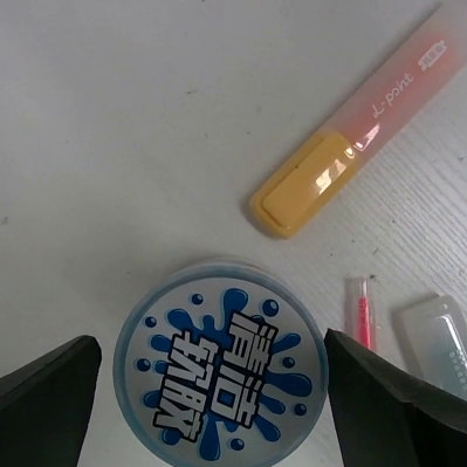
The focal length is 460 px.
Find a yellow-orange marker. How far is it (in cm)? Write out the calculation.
Location: (454, 34)
Edge pixels: (352, 95), (392, 136)
Size in pixels = sqrt((392 - 352)^2 + (136 - 95)^2) = 57 px
Actual size: about 2.3 cm
Distance = focal length * actual size / size in pixels = 460 * 2.3 / 57 = 18.6 cm
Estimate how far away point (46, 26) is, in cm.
19.2
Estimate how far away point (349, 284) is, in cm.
19.8
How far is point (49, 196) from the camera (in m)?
0.20
